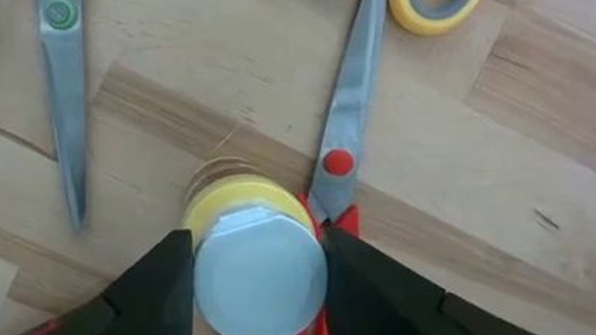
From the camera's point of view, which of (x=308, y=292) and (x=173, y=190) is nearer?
(x=308, y=292)

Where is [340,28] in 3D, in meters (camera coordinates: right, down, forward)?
(0.015, -0.053, 0.198)

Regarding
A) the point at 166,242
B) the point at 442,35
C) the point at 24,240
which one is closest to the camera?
the point at 166,242

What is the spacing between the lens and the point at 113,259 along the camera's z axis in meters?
0.190

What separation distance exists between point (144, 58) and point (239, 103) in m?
0.040

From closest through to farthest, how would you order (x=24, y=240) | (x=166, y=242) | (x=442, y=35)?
(x=166, y=242) → (x=24, y=240) → (x=442, y=35)

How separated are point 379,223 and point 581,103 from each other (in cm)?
9.2

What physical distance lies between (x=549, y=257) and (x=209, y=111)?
0.150m

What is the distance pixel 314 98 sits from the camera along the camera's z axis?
0.651 ft

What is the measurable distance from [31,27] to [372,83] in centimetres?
12.9

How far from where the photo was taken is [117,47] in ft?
0.600

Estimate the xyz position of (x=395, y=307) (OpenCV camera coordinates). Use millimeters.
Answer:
(13, 19, 72)

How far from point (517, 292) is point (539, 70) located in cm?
8.9

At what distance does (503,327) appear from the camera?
0.069 metres

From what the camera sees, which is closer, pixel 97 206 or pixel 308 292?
pixel 308 292

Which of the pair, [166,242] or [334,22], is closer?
[166,242]

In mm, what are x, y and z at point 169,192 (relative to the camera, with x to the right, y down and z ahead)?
(-50, 10, 192)

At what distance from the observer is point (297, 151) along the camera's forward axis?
0.199 metres

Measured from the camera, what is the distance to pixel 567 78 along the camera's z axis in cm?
21.6

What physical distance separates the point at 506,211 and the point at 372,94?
73 mm

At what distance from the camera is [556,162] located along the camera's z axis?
0.218m

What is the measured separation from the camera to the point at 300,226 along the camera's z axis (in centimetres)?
10.2

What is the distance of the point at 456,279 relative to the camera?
21.6 centimetres
